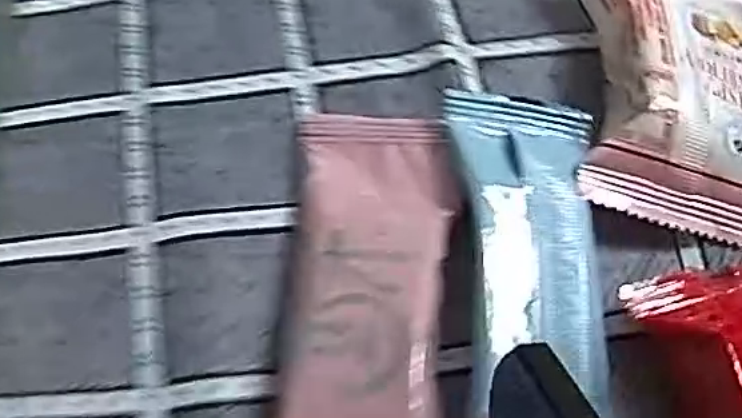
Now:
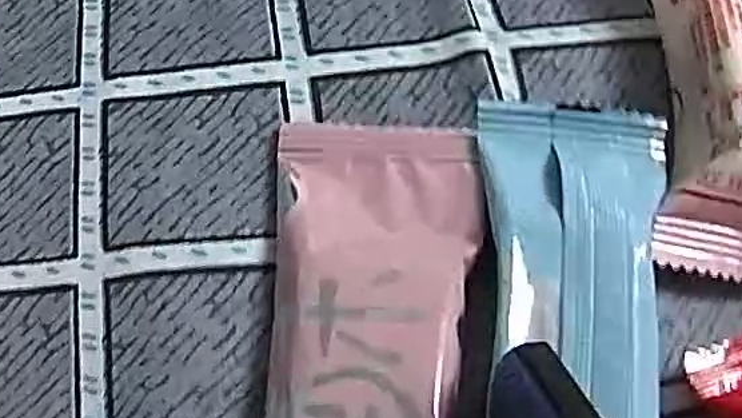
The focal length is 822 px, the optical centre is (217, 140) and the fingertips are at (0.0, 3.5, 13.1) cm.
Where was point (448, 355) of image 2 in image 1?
[433, 289]
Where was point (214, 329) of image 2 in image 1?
[246, 276]
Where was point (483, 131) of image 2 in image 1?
[453, 120]
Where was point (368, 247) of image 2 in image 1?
[367, 206]
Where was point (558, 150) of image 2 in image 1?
[514, 134]
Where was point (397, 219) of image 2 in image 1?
[389, 185]
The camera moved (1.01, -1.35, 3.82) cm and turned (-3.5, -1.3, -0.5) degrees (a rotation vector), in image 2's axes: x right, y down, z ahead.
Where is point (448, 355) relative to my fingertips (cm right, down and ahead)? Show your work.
In image 1: (433, 289)
Lens distortion: large, but it mostly cancels out here
Without the rotation = (433, 289) rotated by (3.5, 1.3, 0.5) degrees = (450, 240)
Shift in y = 240 - 355 = -115 px
Pixels from centre = 240 - 140 = 100 px
Depth = (focal length * move down - pixels from centre * move ahead) / shift = (822 * (-1.35) - 100 * 3.82) / (-115) = (-1109.7 - 382) / (-115) = -1491.7 / (-115) = 13.0 cm
Right of the camera ~ 3.8 cm
Down from the camera ~ 3.6 cm
From the fingertips = (right, down, depth) - fingertips = (3.8, 3.6, 13.0) - (0.0, 3.5, 13.1) = (3.8, 0.1, -0.1) cm
Between the fingers? maybe
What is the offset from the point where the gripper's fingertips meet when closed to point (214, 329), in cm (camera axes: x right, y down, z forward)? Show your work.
In image 1: (246, 276)
Lens distortion: small
Without the rotation = (246, 276) rotated by (3.5, 1.3, 0.5) degrees = (263, 225)
Shift in y = 225 - 329 = -104 px
Pixels from centre = 225 - 140 = 85 px
Depth = (focal length * move down - pixels from centre * move ahead) / shift = (822 * (-1.35) - 85 * 3.82) / (-104) = (-1109.7 - 324.7) / (-104) = -1434.4 / (-104) = 13.8 cm
Right of the camera = (x - centre x) * depth / focal length = (214 - 217) * 13.8 / 822 = -0.1 cm
Down from the camera = (y - centre y) * depth / focal length = (329 - 140) * 13.8 / 822 = 3.2 cm
From the fingertips = (right, down, depth) - fingertips = (-0.1, 3.2, 13.8) - (0.0, 3.5, 13.1) = (-0.1, -0.3, 0.7) cm
Between the fingers? maybe
